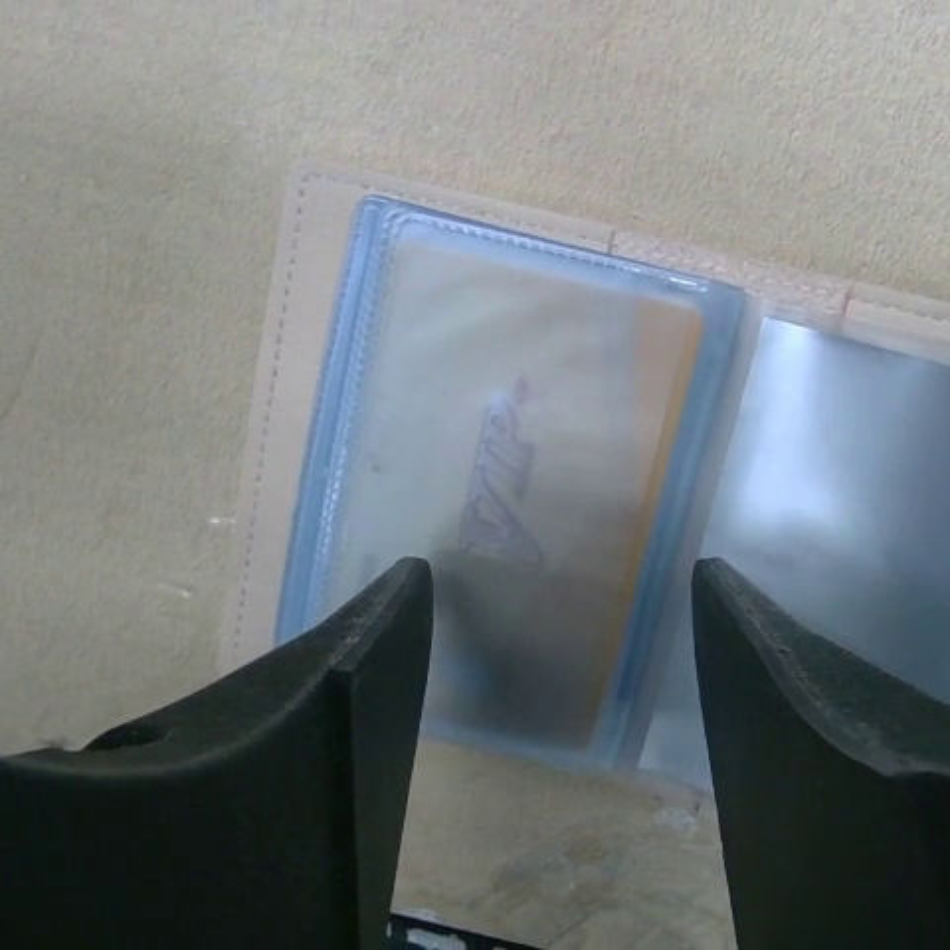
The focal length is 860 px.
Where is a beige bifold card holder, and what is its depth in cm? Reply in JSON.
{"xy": [574, 404], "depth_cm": 16.0}
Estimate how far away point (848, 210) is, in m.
0.151
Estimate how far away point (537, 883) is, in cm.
18.3
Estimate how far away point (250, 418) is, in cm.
16.5
